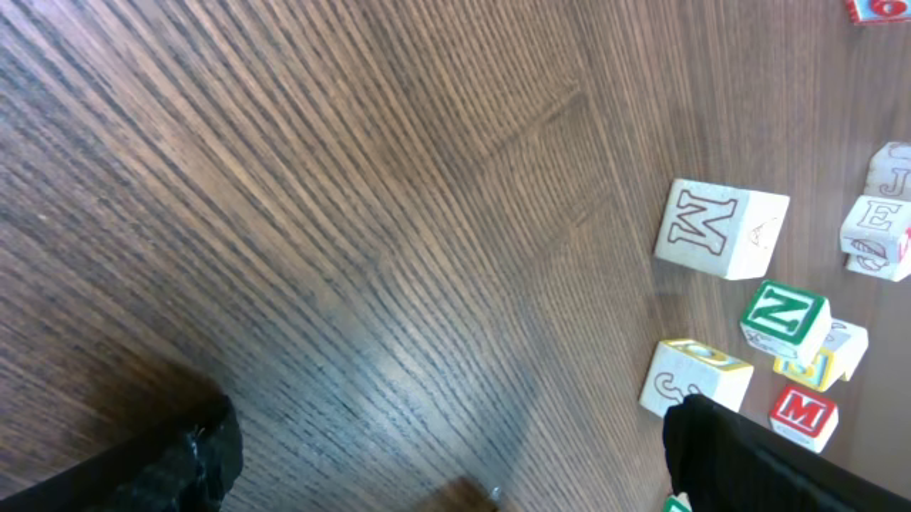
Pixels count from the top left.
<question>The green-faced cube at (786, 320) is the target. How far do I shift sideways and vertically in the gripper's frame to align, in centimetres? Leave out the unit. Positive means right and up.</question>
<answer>+16.7, -5.9</answer>
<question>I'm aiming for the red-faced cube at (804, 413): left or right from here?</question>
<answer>right</answer>
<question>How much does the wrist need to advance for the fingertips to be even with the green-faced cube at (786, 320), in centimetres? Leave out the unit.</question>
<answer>12.4</answer>
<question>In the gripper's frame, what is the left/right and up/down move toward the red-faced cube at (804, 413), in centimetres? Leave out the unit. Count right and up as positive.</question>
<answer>+24.4, -16.8</answer>
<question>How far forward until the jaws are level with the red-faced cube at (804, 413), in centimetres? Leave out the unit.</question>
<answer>17.0</answer>
